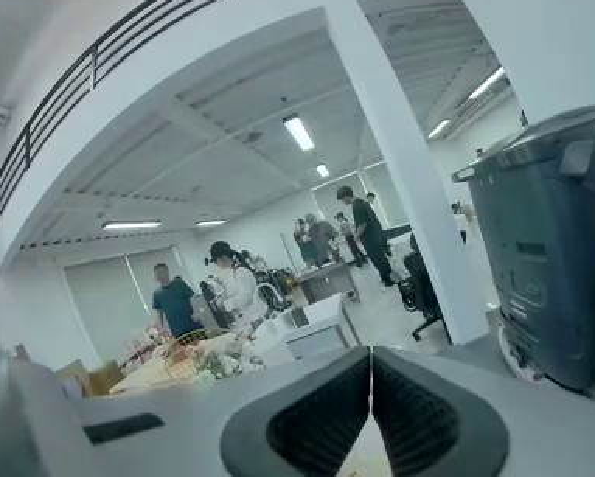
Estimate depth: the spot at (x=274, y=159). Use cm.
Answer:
Around 446.8 cm
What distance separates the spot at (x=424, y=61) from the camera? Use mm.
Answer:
Around 2335 mm
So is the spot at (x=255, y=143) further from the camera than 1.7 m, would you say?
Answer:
Yep
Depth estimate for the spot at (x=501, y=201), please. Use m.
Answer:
Around 0.583 m
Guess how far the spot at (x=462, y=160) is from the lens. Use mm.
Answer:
Around 4627 mm
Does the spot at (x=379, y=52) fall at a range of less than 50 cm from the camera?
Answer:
Nope
